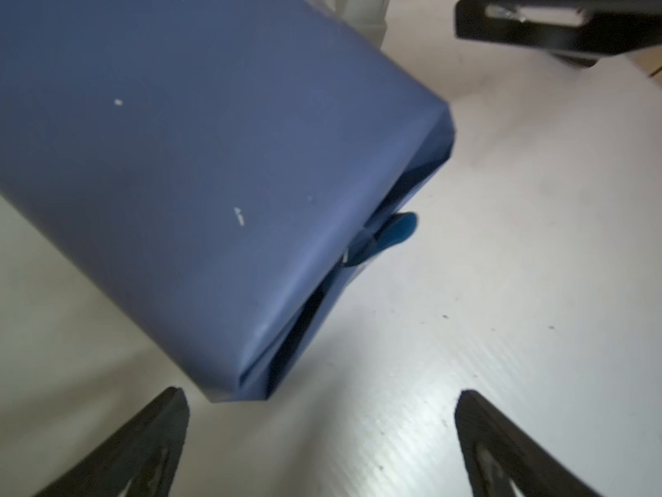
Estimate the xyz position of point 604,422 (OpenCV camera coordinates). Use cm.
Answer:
(16.9, 10.0, 17.6)

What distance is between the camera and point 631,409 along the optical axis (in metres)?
0.18

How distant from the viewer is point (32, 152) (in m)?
0.07

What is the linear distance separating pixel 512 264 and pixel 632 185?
19.9 cm

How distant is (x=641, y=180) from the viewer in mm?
290

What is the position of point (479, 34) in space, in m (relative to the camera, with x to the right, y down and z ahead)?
(0.079, -0.106, 0.149)

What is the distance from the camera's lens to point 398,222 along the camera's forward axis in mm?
110

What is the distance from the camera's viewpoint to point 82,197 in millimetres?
70

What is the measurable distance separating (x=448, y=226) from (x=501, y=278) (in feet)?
0.16

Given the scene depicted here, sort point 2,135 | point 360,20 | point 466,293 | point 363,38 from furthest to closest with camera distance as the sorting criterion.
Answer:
1. point 360,20
2. point 466,293
3. point 363,38
4. point 2,135

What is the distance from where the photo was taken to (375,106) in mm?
108

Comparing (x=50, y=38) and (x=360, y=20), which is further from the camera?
(x=360, y=20)

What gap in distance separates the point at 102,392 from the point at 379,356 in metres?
0.13

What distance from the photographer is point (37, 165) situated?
7.1 cm

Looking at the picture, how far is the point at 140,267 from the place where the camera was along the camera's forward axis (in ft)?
0.22

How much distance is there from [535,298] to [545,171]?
123 mm

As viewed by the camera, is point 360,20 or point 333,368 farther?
point 360,20
